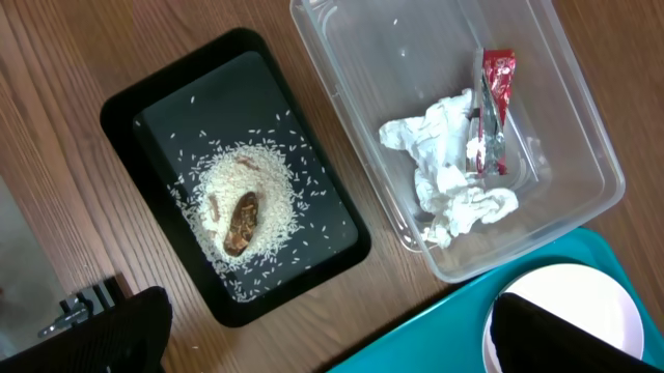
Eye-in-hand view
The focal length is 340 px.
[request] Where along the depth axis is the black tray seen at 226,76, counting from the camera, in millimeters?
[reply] ~368 millimeters
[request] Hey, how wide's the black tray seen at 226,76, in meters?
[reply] ~0.192 meters
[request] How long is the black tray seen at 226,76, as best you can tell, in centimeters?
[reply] ~28.1 centimeters
